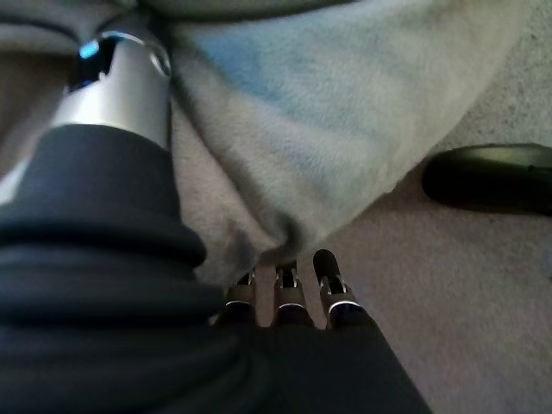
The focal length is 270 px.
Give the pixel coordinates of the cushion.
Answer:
(345, 129)

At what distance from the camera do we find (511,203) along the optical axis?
27.7 centimetres

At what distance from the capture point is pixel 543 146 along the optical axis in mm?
257
